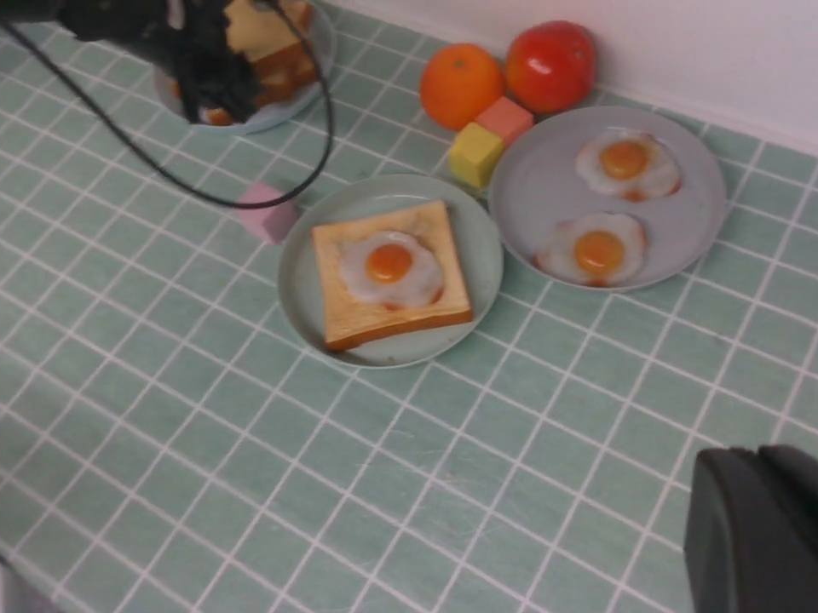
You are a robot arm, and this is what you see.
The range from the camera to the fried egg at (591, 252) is 62.2 centimeters.
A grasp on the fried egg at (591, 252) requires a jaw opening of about 8.4 centimeters.
